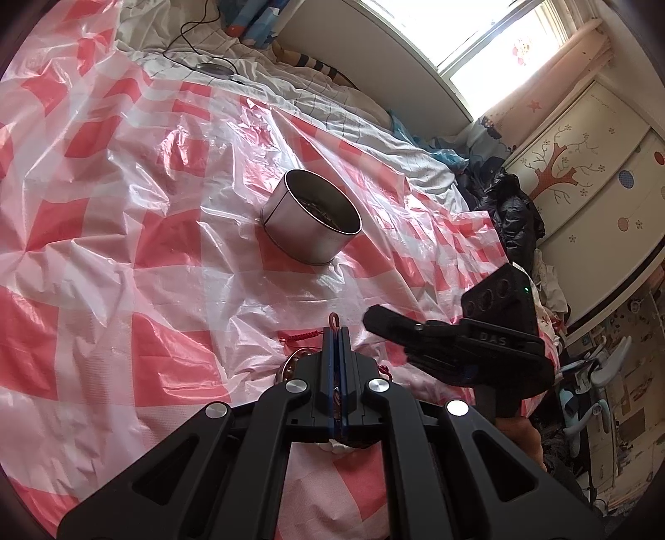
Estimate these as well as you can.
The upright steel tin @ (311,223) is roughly 0.090 m across.
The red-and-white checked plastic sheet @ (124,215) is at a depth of 0.145 m.
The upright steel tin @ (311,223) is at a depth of 0.223 m.
